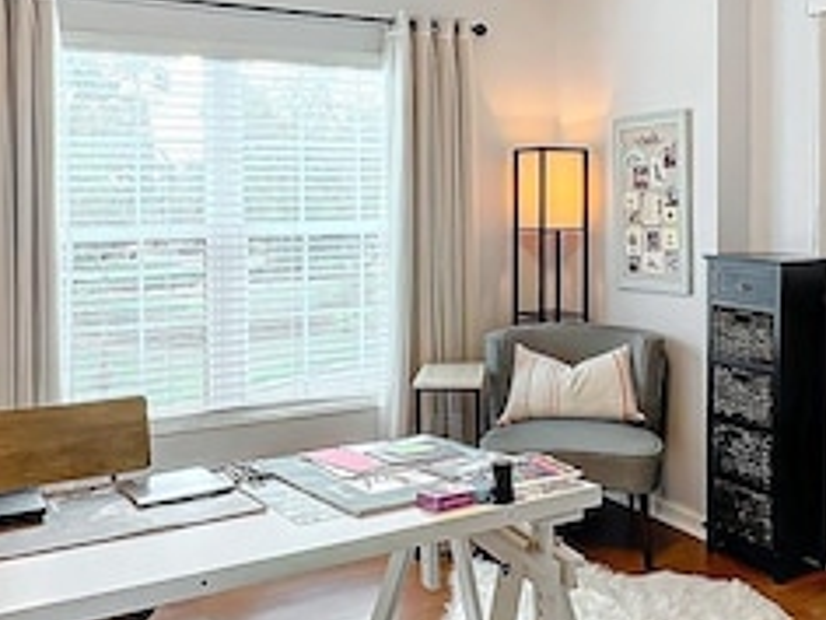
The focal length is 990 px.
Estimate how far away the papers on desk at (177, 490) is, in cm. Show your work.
Edges: (120, 493), (233, 479)
Real size ~ 23.5 cm
Apparent size = sqrt((233 - 120)**2 + (493 - 479)**2) = 114 px
Depth = focal length * real size / apparent size = 990 * 23.5 / 114 = 204.1 cm
